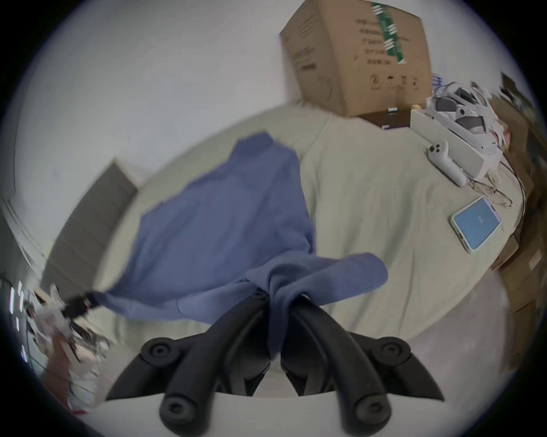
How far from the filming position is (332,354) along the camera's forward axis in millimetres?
42

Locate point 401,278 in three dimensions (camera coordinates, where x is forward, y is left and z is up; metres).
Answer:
(0.160, -0.169, -0.080)

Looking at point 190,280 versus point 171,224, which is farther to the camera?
point 171,224

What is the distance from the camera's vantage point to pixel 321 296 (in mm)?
90

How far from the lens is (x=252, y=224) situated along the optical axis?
29.6cm

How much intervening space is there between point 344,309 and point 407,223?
16.6 cm

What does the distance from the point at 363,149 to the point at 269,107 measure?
86.8 cm

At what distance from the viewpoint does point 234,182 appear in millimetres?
405

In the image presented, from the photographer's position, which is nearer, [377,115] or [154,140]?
[377,115]

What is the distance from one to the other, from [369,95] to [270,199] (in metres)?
0.57

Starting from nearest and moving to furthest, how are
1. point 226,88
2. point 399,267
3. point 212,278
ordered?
point 399,267 < point 212,278 < point 226,88

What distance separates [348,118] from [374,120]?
97mm

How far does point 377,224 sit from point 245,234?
0.738 feet

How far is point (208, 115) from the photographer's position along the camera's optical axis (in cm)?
89.9

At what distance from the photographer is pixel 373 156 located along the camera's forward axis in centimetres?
31.4

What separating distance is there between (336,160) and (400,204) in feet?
0.60

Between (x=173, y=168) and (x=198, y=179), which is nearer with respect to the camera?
(x=198, y=179)

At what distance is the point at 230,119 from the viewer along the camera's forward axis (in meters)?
0.95

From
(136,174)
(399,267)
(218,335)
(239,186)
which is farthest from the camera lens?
(136,174)

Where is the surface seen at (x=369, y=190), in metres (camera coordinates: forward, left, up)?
(0.264, -0.177, 0.052)

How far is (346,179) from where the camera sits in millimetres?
298

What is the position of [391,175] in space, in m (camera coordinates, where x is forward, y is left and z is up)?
(0.264, -0.241, 0.088)

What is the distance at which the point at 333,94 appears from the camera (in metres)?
0.49
